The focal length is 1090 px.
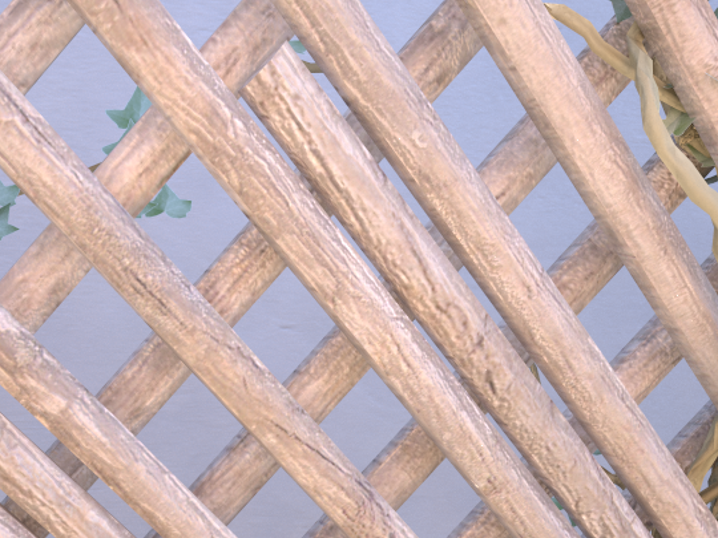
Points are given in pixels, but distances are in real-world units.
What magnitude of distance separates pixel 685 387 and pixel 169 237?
1034 millimetres

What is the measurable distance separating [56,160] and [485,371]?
0.26 metres

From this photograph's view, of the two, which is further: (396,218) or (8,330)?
(396,218)

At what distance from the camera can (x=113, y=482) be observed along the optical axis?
0.62 meters

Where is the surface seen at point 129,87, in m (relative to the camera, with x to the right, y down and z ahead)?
(-0.37, -0.27, 2.09)

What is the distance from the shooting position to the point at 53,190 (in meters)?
0.62

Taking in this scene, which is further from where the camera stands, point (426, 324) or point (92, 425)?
point (426, 324)

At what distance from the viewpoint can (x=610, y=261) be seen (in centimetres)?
79

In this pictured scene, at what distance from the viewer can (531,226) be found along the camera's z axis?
88.5 inches

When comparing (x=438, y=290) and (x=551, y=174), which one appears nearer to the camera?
(x=438, y=290)

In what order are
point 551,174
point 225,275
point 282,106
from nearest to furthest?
1. point 282,106
2. point 225,275
3. point 551,174

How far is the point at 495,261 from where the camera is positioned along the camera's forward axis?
698mm

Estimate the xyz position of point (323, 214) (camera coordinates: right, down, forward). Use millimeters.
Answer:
(-19, -26, 667)

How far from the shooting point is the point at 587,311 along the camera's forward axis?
227 cm

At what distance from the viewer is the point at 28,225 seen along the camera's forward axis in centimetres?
204

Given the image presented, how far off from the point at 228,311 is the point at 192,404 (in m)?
1.42

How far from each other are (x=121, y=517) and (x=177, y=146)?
148cm

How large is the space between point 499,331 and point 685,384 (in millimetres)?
1722

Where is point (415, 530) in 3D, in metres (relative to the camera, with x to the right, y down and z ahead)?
(0.12, 0.47, 2.19)

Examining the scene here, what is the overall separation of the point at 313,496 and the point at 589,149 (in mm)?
246

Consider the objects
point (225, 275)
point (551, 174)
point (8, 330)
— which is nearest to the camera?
point (8, 330)

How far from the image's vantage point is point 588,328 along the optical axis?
7.45 ft

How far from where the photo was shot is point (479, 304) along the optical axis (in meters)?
0.70
